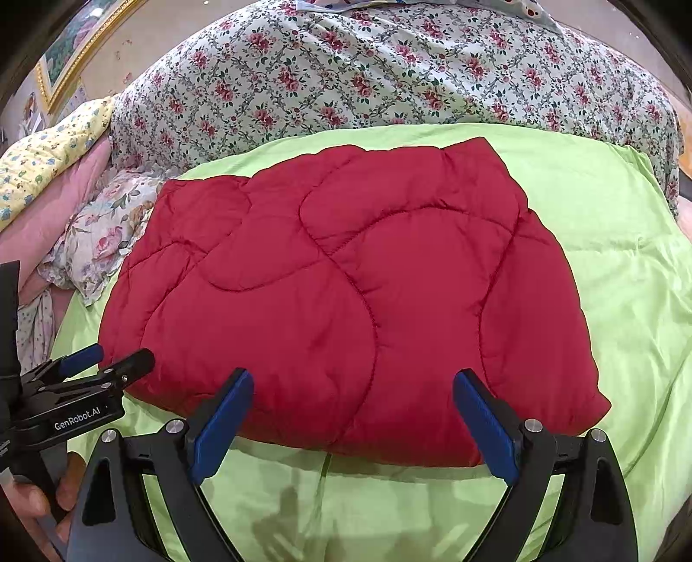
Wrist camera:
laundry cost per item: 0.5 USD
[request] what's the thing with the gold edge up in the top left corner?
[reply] It's a framed picture on the wall.
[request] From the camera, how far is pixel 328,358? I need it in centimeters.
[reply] 14.3 centimetres.
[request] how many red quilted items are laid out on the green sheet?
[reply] There is one red quilted item.
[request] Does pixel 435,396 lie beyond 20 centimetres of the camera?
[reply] No.
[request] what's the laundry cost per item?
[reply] 0.5 USD per item
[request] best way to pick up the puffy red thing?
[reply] Pinch a good fold of the padded fabric near an edge and lift slowly so it doesn't slip out or drag the green sheet along.
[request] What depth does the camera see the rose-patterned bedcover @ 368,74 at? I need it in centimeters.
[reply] 37.3 centimetres.
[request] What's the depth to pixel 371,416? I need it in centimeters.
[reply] 12.9 centimetres.
